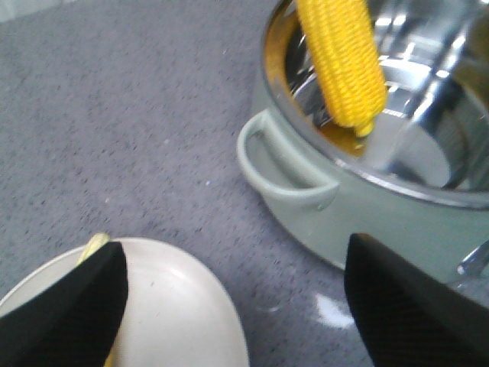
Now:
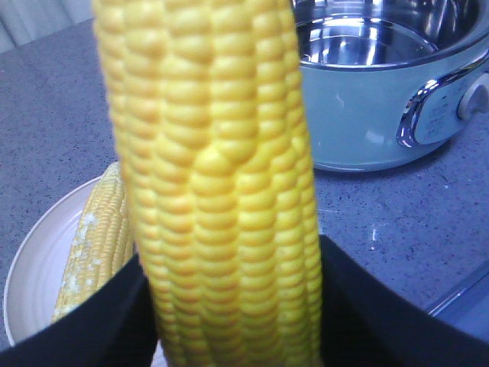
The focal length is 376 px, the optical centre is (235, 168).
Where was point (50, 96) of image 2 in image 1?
[23, 106]
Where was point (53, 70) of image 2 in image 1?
[29, 69]
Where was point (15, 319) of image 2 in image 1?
out of view
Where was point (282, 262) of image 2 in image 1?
moved
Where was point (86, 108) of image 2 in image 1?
[68, 130]
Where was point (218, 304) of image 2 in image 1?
out of view
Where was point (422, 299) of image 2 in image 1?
out of view
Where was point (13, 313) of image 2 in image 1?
out of view
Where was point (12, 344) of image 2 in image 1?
out of view
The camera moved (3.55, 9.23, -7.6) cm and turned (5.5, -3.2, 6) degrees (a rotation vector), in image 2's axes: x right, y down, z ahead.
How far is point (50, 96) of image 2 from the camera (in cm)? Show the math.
Match in image 1: (23, 106)
Lens distortion: small
Without the rotation = (23, 106) rotated by (-5.5, 3.2, -6) degrees = (48, 164)
Parallax in y = 164 − 96 = 68 px
Pixels from centre = 164 − 168 = -4 px
Depth = (focal length × move down − pixels from centre × move ahead) / parallax = (376 × 9.23 − (-4) × (-7.6)) / 68 = (3470.48 − 30.4) / 68 = 3440.08 / 68 = 50.6 cm
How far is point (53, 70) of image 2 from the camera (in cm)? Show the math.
Match in image 1: (29, 69)
Lens distortion: small
Without the rotation = (29, 69) rotated by (-5.5, 3.2, -6) degrees = (52, 129)
Parallax in y = 129 − 70 = 59 px
Pixels from centre = 129 − 168 = -39 px
Depth = (focal length × move down − pixels from centre × move ahead) / parallax = (376 × 9.23 − (-39) × (-7.6)) / 59 = (3470.48 − 296.4) / 59 = 3174.08 / 59 = 53.8 cm
